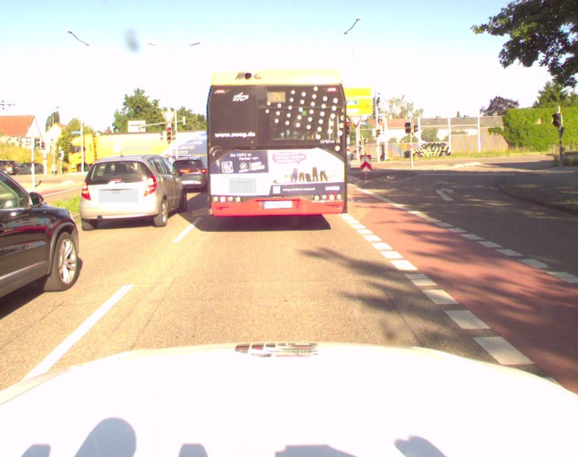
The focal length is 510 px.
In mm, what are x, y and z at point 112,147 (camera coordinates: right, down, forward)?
(-17705, -7941, 49493)

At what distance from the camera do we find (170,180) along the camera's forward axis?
11566 millimetres

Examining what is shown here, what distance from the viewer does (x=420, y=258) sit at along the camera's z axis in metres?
7.28

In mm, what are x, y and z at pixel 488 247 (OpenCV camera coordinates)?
(3067, 250, 8122)

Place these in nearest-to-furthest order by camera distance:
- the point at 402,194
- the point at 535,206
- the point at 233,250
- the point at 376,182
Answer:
1. the point at 233,250
2. the point at 535,206
3. the point at 402,194
4. the point at 376,182

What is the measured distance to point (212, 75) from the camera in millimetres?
8940

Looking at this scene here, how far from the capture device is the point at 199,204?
15.4 metres

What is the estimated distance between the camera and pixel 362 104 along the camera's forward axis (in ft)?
99.0

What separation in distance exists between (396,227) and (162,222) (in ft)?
15.9

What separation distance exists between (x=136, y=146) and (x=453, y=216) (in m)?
43.4

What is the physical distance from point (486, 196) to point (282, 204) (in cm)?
938

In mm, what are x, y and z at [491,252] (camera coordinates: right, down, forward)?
(2962, 318, 7733)

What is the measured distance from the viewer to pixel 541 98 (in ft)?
228

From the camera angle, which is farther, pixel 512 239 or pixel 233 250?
pixel 512 239

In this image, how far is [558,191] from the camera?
15525 mm

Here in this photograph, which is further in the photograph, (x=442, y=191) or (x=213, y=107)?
(x=442, y=191)

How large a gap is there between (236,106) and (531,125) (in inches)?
2524

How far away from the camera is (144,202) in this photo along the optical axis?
10394 mm

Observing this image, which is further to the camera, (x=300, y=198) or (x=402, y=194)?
(x=402, y=194)

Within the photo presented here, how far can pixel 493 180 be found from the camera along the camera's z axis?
22682mm

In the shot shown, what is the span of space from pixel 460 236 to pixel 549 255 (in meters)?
1.75

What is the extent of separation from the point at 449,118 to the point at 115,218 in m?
60.5

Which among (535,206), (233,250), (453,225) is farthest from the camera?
(535,206)
